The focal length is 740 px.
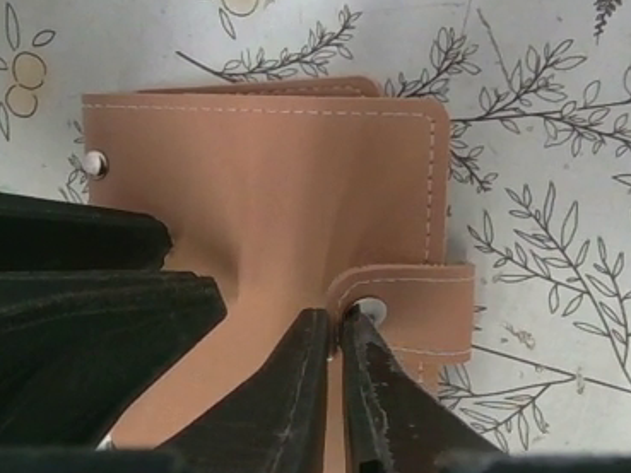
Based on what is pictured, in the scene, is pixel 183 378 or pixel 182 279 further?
pixel 183 378

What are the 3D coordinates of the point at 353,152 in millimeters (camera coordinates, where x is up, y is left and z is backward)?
(17, -8, -150)

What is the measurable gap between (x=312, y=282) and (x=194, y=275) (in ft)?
0.082

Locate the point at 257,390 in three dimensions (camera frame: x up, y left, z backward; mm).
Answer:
(-21, 8, -100)

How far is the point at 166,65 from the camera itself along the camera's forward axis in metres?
0.175

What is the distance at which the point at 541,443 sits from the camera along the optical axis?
0.550ft

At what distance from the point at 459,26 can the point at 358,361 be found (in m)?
0.080

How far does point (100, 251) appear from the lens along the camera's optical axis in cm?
15.7

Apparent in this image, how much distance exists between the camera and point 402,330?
15.4 cm

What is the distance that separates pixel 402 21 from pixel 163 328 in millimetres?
81

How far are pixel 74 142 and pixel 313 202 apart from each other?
6.9cm

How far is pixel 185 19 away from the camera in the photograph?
17.1 centimetres

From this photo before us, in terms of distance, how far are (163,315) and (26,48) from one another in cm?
8.5

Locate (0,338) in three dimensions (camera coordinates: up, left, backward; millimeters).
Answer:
(-16, 49, -116)

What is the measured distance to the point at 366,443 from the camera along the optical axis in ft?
0.276

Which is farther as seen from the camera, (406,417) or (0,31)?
(0,31)

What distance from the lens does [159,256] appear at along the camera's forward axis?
0.548 feet

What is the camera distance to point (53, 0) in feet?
0.588

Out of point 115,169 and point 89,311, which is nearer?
point 89,311

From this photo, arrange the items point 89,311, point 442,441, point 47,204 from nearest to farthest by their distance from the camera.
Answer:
point 442,441 → point 89,311 → point 47,204

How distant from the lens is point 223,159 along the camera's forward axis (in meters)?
0.159

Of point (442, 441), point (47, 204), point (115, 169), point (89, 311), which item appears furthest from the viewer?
point (115, 169)

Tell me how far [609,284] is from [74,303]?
4.27 inches
